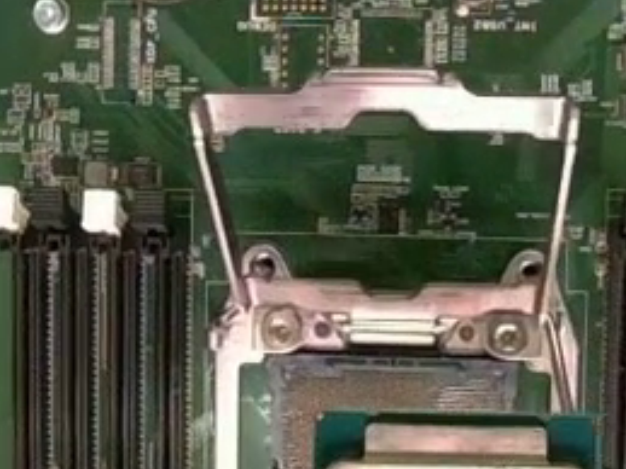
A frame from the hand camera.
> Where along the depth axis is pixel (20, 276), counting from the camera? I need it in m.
0.210 m
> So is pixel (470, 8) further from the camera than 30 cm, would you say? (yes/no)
no
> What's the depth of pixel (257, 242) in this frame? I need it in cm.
20.7 cm
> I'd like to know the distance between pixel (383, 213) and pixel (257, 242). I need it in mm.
28 mm
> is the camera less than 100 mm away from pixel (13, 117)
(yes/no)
no
